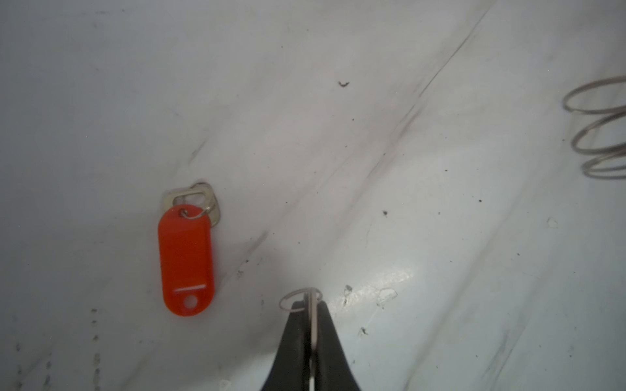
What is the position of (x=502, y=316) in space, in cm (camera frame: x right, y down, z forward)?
(12.8, 7.8, 14.6)

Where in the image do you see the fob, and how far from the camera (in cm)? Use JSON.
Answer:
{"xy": [186, 261], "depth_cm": 10.2}

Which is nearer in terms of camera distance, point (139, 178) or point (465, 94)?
point (139, 178)

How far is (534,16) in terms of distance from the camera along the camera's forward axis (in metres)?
0.164

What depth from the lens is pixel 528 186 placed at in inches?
6.12

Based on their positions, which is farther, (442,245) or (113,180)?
(442,245)

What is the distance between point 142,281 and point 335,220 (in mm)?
98

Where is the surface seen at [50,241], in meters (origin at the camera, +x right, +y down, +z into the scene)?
(-0.114, 0.021, 0.096)

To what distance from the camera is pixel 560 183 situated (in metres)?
0.162

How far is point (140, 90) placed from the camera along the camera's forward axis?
0.106 meters

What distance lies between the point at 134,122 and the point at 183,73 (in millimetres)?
32

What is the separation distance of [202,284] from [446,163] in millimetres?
155

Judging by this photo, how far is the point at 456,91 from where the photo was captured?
146 millimetres

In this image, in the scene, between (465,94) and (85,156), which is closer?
(85,156)

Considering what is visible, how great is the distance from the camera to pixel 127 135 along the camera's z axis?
10.4cm

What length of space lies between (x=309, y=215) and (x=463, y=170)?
10.7cm

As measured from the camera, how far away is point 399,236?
13.2 cm

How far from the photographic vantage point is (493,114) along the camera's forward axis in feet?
0.498
